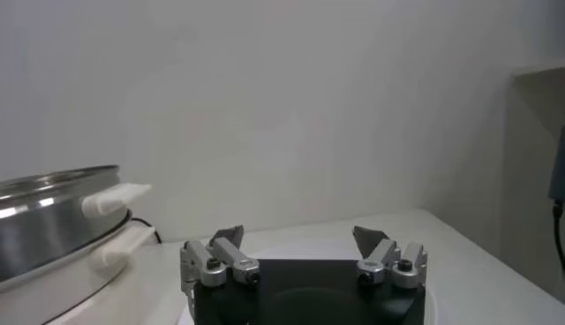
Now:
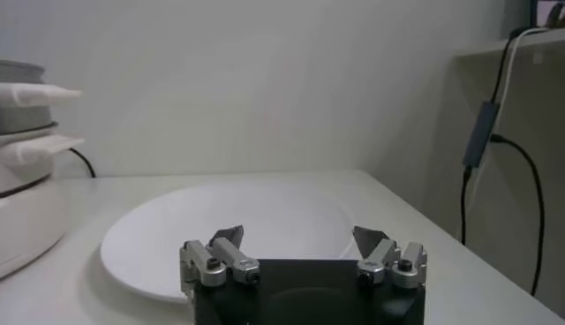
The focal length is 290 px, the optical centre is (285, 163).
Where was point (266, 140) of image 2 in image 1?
[319, 191]
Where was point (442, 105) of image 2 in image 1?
[508, 131]
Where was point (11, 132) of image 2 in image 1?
[96, 239]
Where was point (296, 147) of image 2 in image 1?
[350, 194]
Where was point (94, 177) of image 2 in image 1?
[160, 242]
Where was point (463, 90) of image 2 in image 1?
[532, 111]
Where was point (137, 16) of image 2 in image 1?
[189, 92]
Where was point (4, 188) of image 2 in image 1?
[91, 292]
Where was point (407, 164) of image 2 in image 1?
[476, 199]
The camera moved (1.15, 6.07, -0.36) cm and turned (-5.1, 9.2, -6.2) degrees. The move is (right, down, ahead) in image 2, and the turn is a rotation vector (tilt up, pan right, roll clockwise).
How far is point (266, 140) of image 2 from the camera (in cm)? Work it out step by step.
Same point in image 1: (319, 191)
Lens distortion: small
Without the rotation = (319, 191) rotated by (5.1, -9.2, 6.2) degrees = (270, 166)
Parallax in y = 166 − 140 = 26 px
Pixels from centre = 166 − 163 = 3 px
Depth = (focal length × move down − pixels from centre × move ahead) / parallax = (290 × 6.07 − 3 × (-0.36)) / 26 = (1760.3 − (-1.08)) / 26 = 1761.38 / 26 = 67.7 cm
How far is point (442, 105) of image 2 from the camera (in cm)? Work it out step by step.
Same point in image 1: (508, 131)
Lens distortion: small
Without the rotation = (508, 131) rotated by (5.1, -9.2, 6.2) degrees = (446, 129)
Parallax in y = 129 − 105 = 24 px
Pixels from centre = 129 − 163 = -34 px
Depth = (focal length × move down − pixels from centre × move ahead) / parallax = (290 × 6.07 − (-34) × (-0.36)) / 24 = (1760.3 − 12.24) / 24 = 1748.06 / 24 = 72.8 cm
